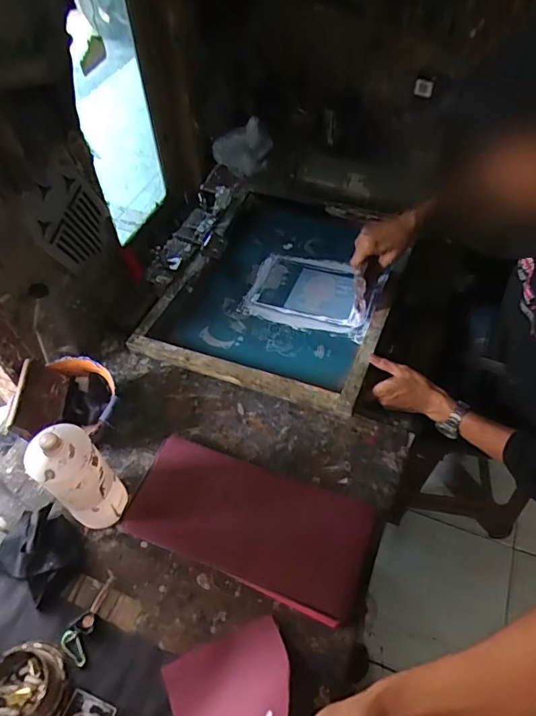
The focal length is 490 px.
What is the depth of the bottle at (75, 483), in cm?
69.9
